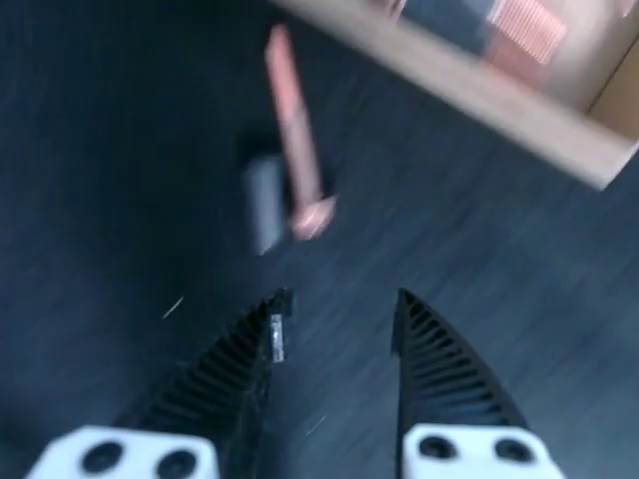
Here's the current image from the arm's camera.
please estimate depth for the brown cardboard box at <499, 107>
It's 0.166 meters away.
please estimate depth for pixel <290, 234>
It's 0.215 meters away.
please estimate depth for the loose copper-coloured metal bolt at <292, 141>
It's 0.199 meters away.
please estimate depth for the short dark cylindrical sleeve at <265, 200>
It's 0.207 meters away.
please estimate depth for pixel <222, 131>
It's 0.197 meters away.
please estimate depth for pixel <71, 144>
It's 0.201 meters away.
